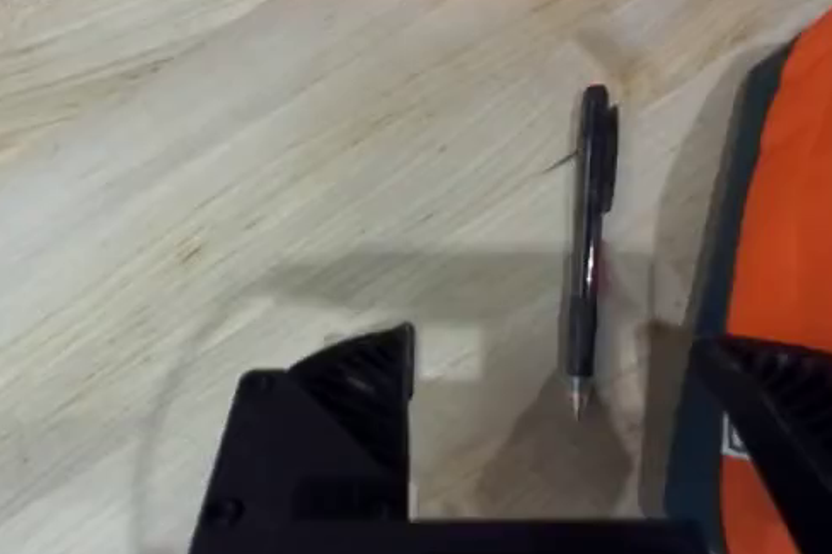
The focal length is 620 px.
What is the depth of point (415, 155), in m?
0.279
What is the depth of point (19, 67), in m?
0.287
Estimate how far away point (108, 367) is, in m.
0.272
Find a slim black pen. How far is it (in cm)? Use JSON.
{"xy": [590, 248], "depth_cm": 26.7}
